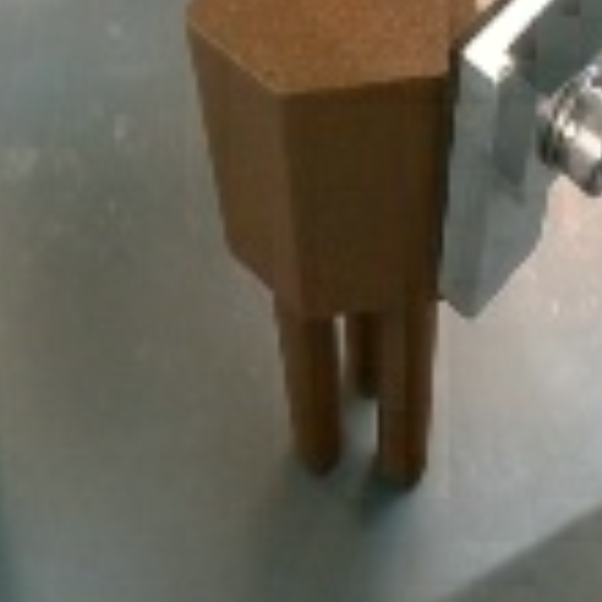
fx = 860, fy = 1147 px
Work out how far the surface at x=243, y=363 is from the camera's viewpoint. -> 8.4 inches
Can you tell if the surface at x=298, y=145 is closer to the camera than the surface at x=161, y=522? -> yes
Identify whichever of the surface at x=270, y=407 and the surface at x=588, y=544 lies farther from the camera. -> the surface at x=270, y=407
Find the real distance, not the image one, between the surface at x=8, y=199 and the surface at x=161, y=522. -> 3.4 inches
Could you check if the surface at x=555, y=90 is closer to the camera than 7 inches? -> yes
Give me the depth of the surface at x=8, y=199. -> 9.4 inches
